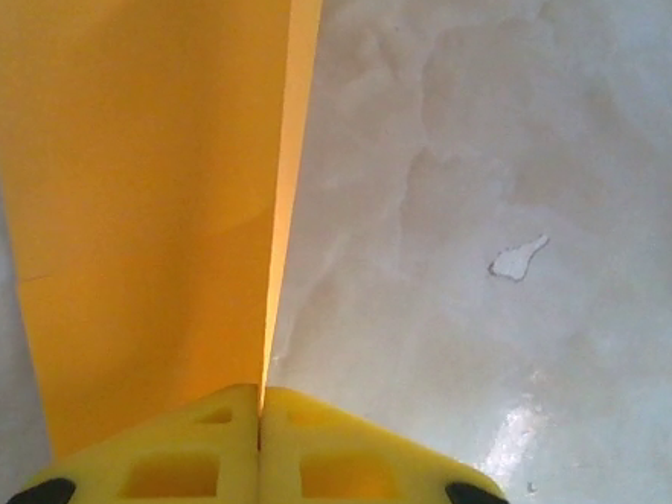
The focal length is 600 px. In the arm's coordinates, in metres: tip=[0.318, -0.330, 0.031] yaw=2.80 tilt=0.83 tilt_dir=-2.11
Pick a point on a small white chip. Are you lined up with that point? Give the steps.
Small white chip: at (520, 259)
Going straight down, the gripper lands at: (241, 418)
Gap right in the picture ~ 0.060 m
Gap up in the picture ~ 0.033 m
Picture right, in the arm's axes = (cos(yaw), sin(yaw)) = (cos(2.80), sin(2.80)) = (-0.942, 0.335)
Picture up, in the arm's axes = (-sin(yaw), cos(yaw)) = (-0.335, -0.942)
Move = gap right * picture right + gap up * picture up = 0.060 * (-0.942, 0.335) + 0.033 * (-0.335, -0.942) = (-0.068, -0.011) m
Target = tip + move = (0.318, -0.330) + (-0.068, -0.011) = (0.250, -0.341) m
Length of the move = sqrt((-0.068)**2 + (-0.011)**2) = 0.069 m
Lined up (within 0.02 m)? 0.069 >= 0.02, so no
